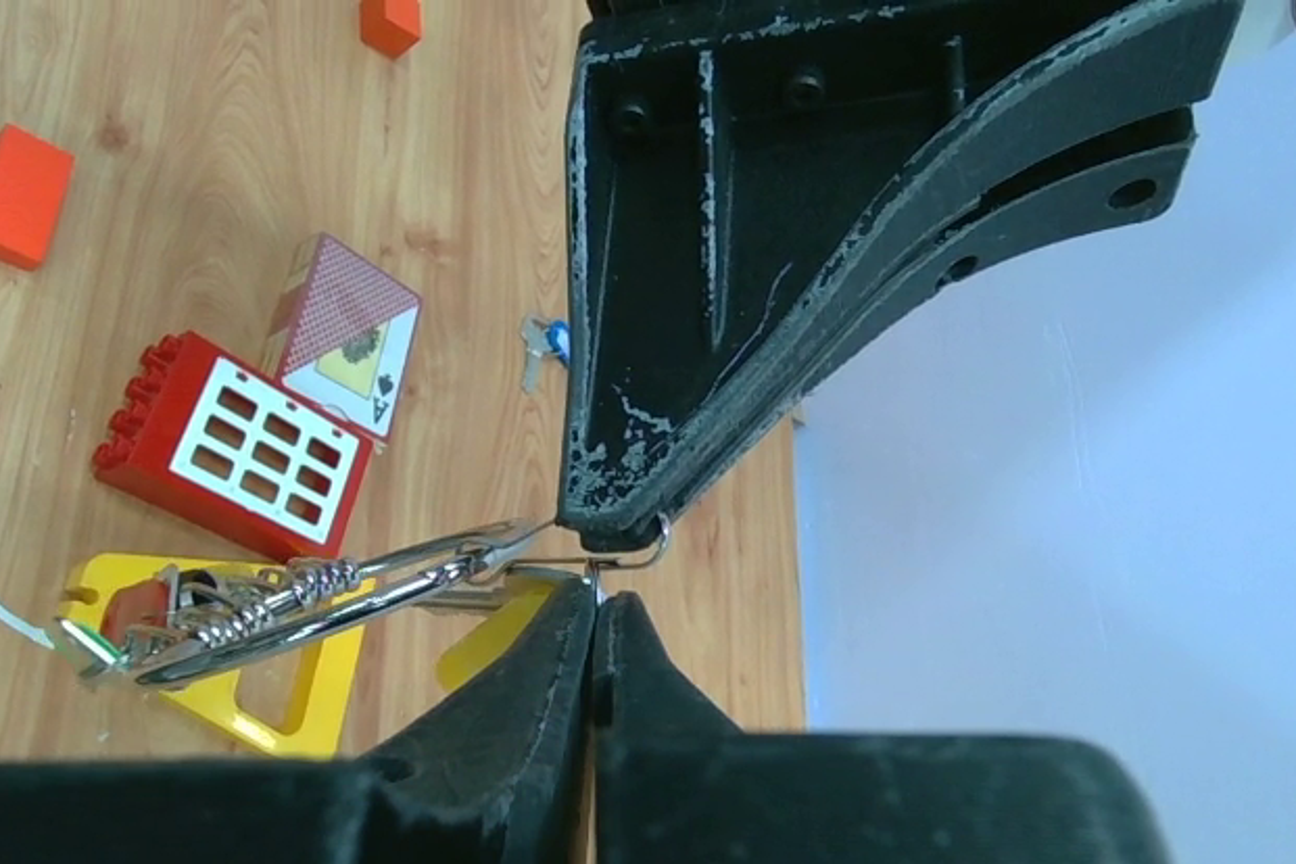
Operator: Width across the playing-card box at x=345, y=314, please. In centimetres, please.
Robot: The playing-card box at x=345, y=314: about 6.6 centimetres.
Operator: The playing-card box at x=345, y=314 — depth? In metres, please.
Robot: 0.438 metres from the camera.
